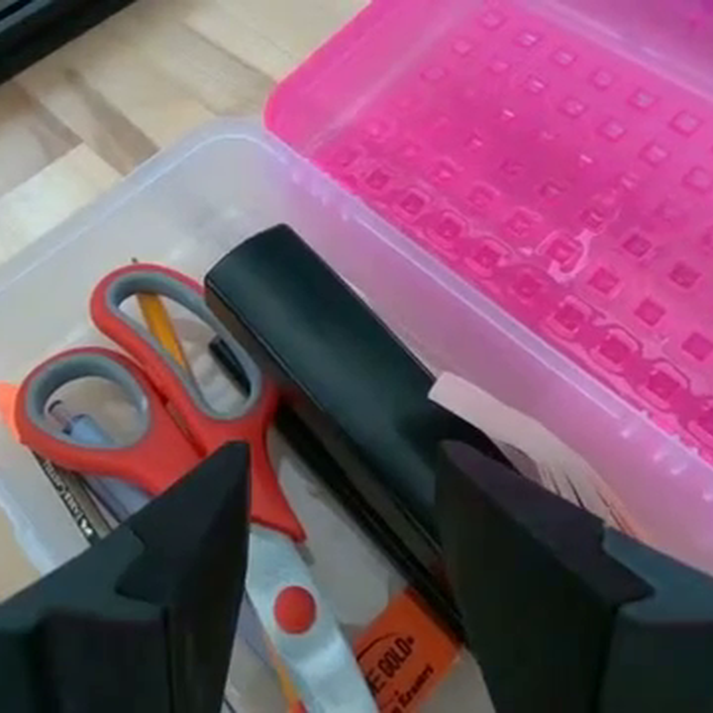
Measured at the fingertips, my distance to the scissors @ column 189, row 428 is 8 centimeters.
